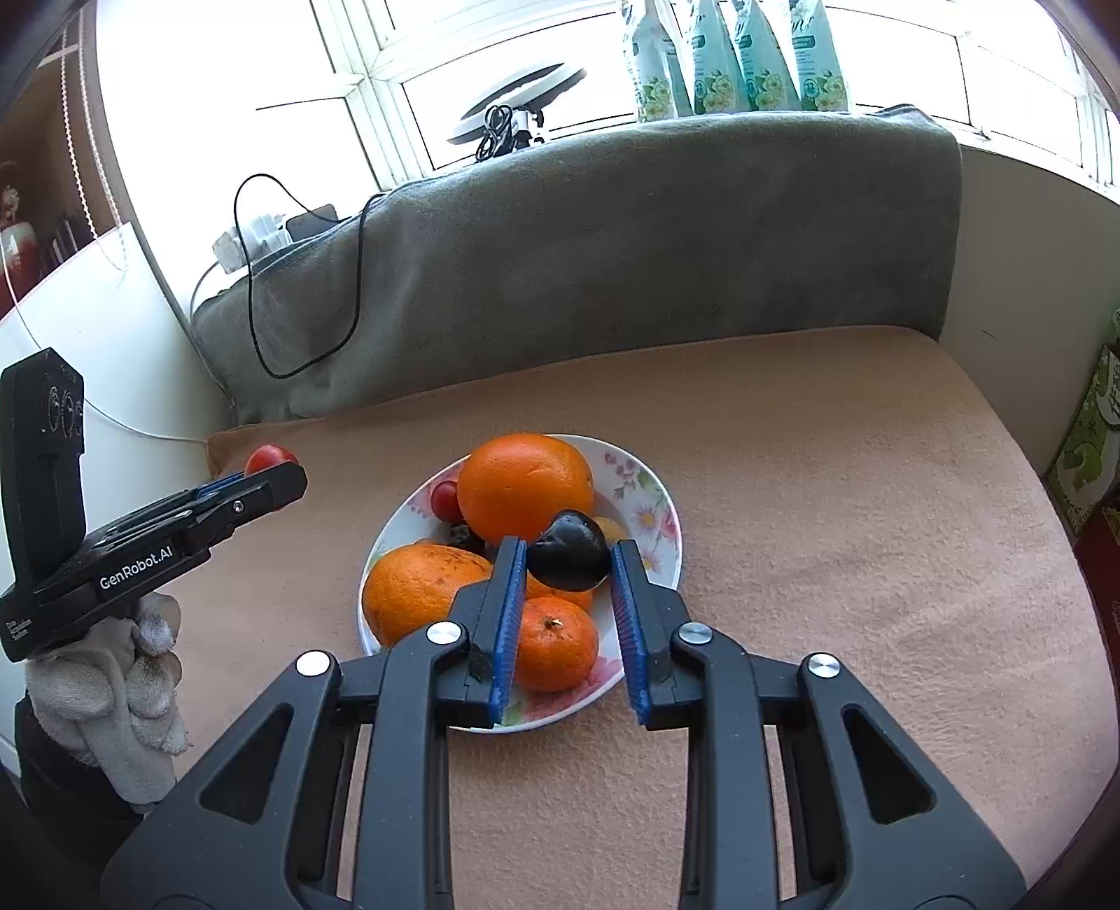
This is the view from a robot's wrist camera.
1. Camera-relative depth: does the small dark chestnut-like fruit located at (569, 557) move closer or farther to get to the flowered plate located at (631, 494)?
farther
2. Pretend the robot grabs the cherry tomato located at (445, 494) and brings it to the flowered plate located at (631, 494). Does the gripper carry it left or right in the frame?
right
3. Would the gripper, opening to 2 inches, be too small for the small dark chestnut-like fruit located at (569, 557)? Answer yes or no.
no
4. The small dark chestnut-like fruit located at (569, 557) doesn't move, so does the cherry tomato located at (445, 494) have to travel farther from the camera or closer to the camera to get to it?
closer
